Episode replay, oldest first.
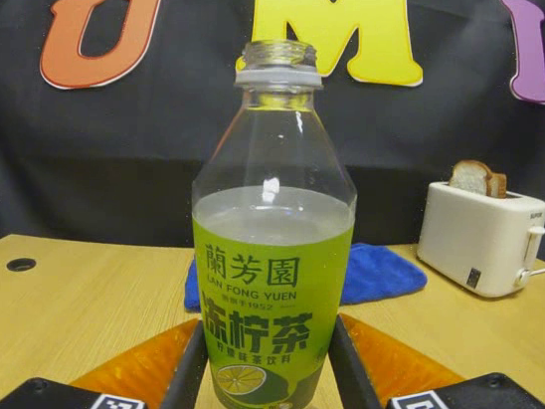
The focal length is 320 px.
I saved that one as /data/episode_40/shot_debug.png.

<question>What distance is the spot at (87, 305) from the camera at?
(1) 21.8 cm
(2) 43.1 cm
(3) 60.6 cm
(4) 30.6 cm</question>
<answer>4</answer>
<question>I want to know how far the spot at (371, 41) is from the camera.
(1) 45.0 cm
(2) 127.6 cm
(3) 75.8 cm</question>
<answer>1</answer>
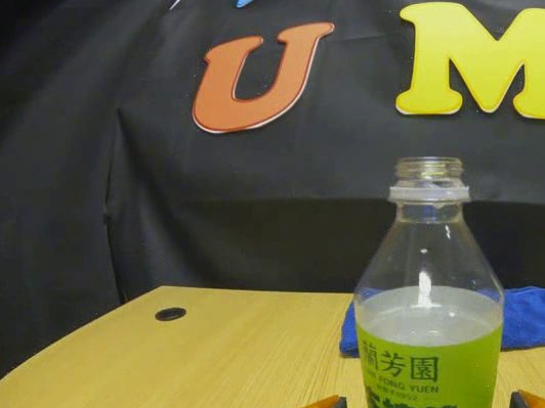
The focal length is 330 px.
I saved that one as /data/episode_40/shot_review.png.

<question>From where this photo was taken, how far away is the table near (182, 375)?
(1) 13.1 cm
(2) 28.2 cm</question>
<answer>2</answer>
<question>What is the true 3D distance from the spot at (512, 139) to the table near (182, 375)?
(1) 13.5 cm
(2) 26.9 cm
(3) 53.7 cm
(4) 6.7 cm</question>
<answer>3</answer>
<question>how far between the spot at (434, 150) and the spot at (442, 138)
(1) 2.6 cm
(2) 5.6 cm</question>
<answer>1</answer>
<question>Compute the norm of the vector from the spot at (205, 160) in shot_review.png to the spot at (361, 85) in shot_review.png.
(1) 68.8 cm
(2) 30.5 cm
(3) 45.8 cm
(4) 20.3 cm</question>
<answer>2</answer>
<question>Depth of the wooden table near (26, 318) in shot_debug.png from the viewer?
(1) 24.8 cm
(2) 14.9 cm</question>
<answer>1</answer>
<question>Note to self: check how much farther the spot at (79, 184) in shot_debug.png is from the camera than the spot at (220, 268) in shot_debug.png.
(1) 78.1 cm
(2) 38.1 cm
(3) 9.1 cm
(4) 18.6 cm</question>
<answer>2</answer>
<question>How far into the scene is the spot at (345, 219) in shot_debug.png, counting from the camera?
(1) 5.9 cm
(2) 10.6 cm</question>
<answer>2</answer>
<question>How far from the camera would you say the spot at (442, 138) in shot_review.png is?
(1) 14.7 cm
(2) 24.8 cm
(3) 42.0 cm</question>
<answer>3</answer>
